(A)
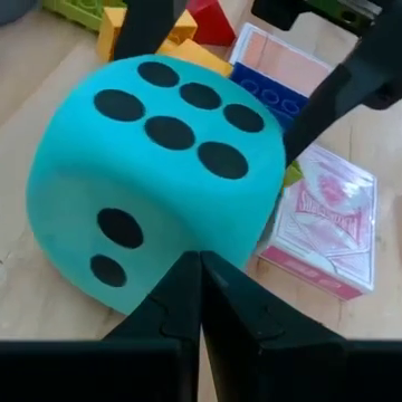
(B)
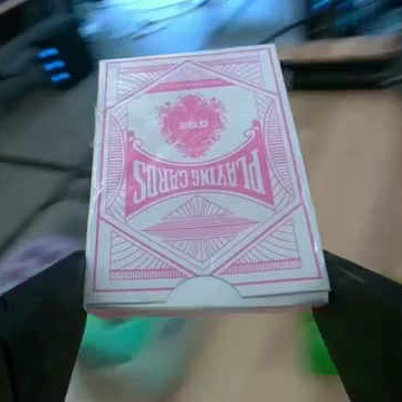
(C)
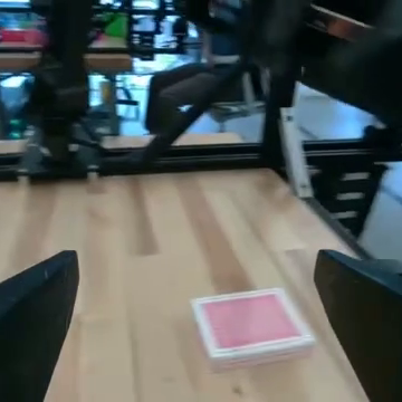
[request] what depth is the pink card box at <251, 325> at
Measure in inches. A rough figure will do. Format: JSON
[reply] {"result_in": 12}
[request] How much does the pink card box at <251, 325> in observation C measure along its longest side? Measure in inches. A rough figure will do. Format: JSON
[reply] {"result_in": 4}
